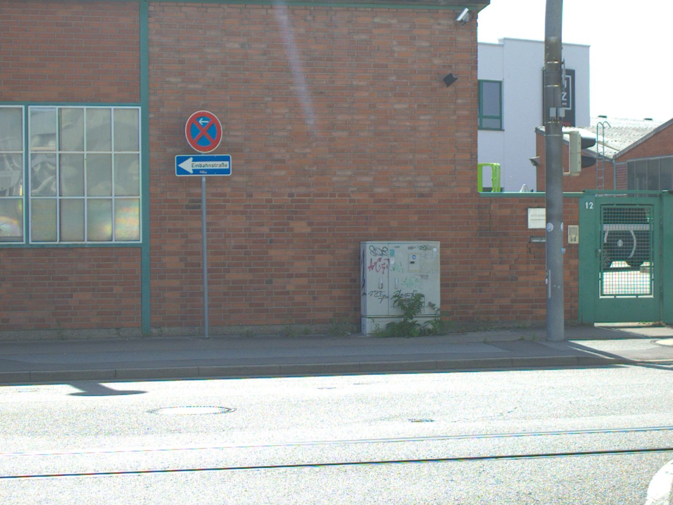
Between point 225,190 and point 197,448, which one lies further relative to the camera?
point 225,190

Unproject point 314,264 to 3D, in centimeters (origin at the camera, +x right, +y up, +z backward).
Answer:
(-32, -18, -2261)

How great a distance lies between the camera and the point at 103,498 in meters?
8.87

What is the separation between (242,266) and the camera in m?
22.4

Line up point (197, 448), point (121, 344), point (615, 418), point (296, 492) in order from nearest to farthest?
1. point (296, 492)
2. point (197, 448)
3. point (615, 418)
4. point (121, 344)

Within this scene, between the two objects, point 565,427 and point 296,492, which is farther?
point 565,427

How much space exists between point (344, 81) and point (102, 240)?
167 inches

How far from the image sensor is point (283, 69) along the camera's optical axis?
22447mm

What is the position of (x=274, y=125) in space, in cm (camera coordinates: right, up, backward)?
(-91, 184, -2243)

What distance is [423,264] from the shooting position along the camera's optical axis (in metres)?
22.5

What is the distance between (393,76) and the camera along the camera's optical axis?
74.7ft

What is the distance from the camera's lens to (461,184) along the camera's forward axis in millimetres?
23040

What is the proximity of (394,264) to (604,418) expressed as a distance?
967 centimetres

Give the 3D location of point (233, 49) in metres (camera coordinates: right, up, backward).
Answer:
(-1.50, 2.94, -22.32)

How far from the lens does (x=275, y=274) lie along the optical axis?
22482 millimetres

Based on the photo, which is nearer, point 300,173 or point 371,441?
point 371,441

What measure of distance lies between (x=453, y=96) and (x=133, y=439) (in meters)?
12.1

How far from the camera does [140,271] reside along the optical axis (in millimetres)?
22104

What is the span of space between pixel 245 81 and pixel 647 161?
29565 mm

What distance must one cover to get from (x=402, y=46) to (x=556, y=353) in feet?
17.6

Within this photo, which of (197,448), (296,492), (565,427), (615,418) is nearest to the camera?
(296,492)

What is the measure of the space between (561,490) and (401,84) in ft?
47.1

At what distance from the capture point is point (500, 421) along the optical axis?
42.0ft
